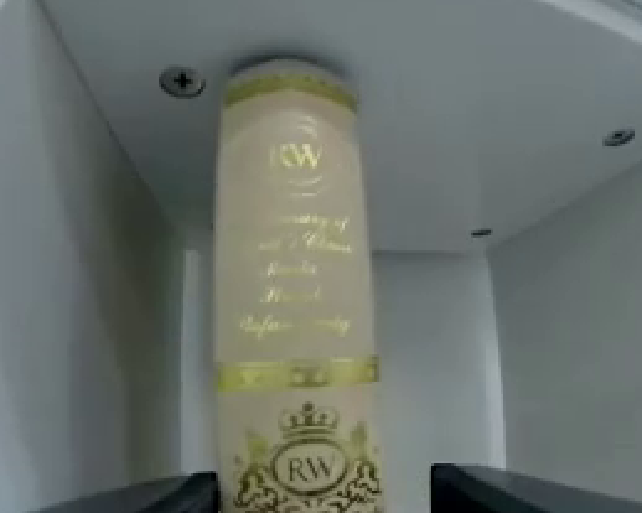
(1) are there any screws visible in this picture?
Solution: yes, there are
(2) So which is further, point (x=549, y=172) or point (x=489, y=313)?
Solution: Point (x=489, y=313)
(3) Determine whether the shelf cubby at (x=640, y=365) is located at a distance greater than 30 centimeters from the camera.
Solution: No
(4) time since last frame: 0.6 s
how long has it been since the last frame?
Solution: 0.6 s
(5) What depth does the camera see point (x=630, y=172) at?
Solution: 16 centimeters
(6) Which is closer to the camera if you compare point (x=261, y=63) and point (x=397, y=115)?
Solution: Point (x=261, y=63)
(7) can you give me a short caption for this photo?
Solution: a pale cylindrical container with gold decoration stands inside a white compartment, between dark gripper fingers.
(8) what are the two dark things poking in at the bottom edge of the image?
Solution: they look like the fingers of the gripper.
